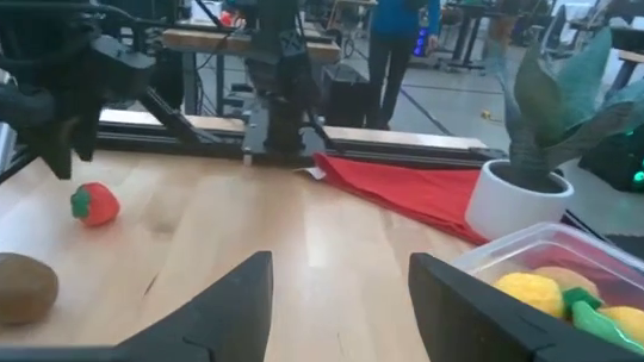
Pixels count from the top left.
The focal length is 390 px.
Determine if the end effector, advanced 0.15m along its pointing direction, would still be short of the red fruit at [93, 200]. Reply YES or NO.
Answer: YES
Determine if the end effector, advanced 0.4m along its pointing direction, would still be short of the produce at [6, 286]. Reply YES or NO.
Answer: NO
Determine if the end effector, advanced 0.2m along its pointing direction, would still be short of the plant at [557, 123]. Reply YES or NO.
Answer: YES
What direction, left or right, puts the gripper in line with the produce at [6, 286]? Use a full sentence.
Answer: To bring the tool in line with the produce at [6, 286], nudge it left.
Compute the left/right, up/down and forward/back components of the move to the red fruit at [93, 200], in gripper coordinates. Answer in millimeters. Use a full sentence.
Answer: In the end effector's frame, the offset from the fingertips to the red fruit at [93, 200] is 221mm to the left, 75mm down and 278mm forward.
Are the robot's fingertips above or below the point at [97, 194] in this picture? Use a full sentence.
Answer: In the picture, the robot's fingertips are below the point at [97, 194].
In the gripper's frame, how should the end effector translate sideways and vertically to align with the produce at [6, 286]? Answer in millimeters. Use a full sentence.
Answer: The in-plane displacement from the gripper axis to the produce at [6, 286] amounts to 222mm to the left and 94mm down.
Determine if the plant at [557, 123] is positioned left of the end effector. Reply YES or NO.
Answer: NO
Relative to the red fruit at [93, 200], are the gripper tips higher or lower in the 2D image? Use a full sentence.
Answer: In the 2D image, the gripper tips appear lower than the red fruit at [93, 200].
